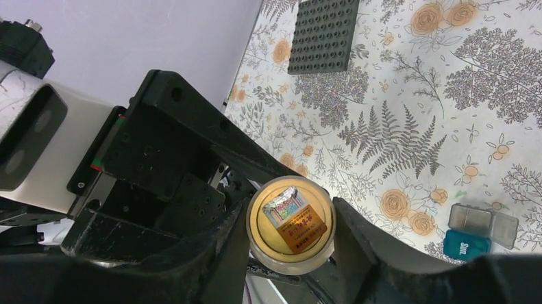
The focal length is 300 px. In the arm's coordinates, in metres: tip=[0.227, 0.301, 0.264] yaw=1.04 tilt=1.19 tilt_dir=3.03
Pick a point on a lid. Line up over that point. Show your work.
Lid: pixel (283, 222)
Where the gripper would land: (456, 205)
Gap right in the image ≈ 0.013 m (measured parallel to the ground, though from here the point appears left of the landing spot)
Gap up in the image ≈ -0.008 m
Image right, in the arm's axes = (cos(yaw), sin(yaw)) = (cos(1.04), sin(1.04)) = (0.506, 0.862)
Image up, in the arm's axes = (-sin(yaw), cos(yaw)) = (-0.862, 0.506)
Move = gap right * image right + gap up * image up = 0.013 * (0.506, 0.862) + (-0.008) * (-0.862, 0.506) = (0.013, 0.007) m
Goal = tip + move = (0.227, 0.301) + (0.013, 0.007) = (0.240, 0.308) m
Length of the move = sqrt(0.013^2 + 0.007^2) = 0.015 m
Lined up before the move (within 0.02 m)? 0.015 < 0.02, so yes
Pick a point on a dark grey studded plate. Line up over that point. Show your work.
Dark grey studded plate: pixel (325, 16)
Where the gripper would land: (456, 205)
Gap right in the image ≈ -0.175 m
Gap up in the image ≈ 0.309 m
Image right, in the arm's axes = (cos(yaw), sin(yaw)) = (cos(1.04), sin(1.04)) = (0.506, 0.862)
Image up, in the arm's axes = (-sin(yaw), cos(yaw)) = (-0.862, 0.506)
Move = gap right * image right + gap up * image up = -0.175 * (0.506, 0.862) + 0.309 * (-0.862, 0.506) = (-0.355, 0.006) m
Goal = tip + move = (0.227, 0.301) + (-0.355, 0.006) = (-0.128, 0.307) m
Length of the move = sqrt((-0.355)^2 + 0.006^2) = 0.355 m
Lined up before the move (within 0.02 m)? 0.355 >= 0.02, so no
